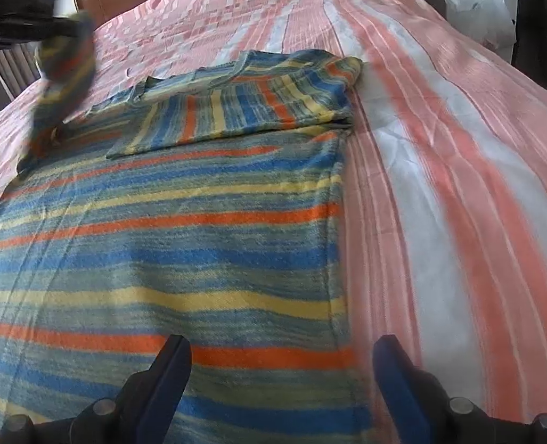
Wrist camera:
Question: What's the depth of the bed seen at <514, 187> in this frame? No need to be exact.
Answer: 17 cm

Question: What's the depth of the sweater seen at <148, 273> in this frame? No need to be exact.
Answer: 17 cm

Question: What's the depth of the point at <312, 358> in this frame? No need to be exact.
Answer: 13 cm

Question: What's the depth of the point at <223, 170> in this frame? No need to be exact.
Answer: 23 cm

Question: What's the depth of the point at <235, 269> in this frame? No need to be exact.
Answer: 16 cm

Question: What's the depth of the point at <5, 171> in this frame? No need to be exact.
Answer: 38 cm

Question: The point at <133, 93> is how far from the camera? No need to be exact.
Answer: 42 cm

